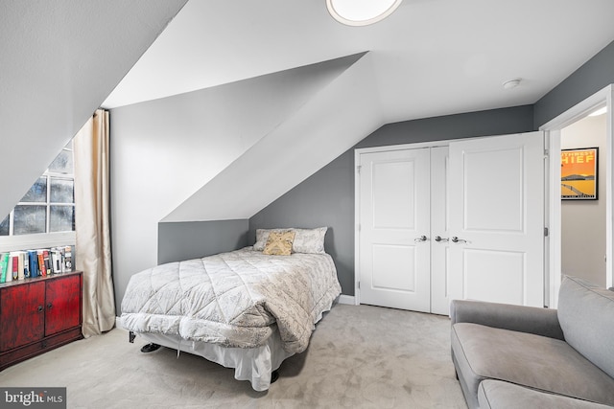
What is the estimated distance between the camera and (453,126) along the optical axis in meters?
3.08

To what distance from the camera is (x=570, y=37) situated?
66.3 inches

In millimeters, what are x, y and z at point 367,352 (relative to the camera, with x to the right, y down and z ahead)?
(517, 1253, 2270)

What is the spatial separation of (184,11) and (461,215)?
9.53 feet

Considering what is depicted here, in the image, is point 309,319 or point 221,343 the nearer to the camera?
point 221,343

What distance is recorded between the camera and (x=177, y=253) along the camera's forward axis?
2762 mm

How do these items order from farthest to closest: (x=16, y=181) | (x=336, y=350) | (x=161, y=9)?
1. (x=336, y=350)
2. (x=16, y=181)
3. (x=161, y=9)

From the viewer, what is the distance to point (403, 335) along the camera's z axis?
8.45ft

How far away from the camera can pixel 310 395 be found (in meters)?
1.73

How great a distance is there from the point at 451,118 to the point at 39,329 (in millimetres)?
4453

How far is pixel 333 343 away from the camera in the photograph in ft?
7.91

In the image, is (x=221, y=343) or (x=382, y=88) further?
(x=382, y=88)

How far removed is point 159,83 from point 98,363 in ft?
7.51

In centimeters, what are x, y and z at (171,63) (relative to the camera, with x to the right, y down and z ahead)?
(-96, -100, 190)

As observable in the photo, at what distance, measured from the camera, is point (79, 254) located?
2.57 m

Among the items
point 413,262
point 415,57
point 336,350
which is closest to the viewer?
point 415,57

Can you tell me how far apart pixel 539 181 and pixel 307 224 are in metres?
2.53

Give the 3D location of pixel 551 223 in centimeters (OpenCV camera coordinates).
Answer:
(229, 18, 251)

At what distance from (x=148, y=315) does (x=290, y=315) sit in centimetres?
105

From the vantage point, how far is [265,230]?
3736mm

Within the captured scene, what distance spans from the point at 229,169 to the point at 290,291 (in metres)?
1.19

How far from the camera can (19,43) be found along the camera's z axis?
0.88 m

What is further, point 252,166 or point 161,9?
point 252,166
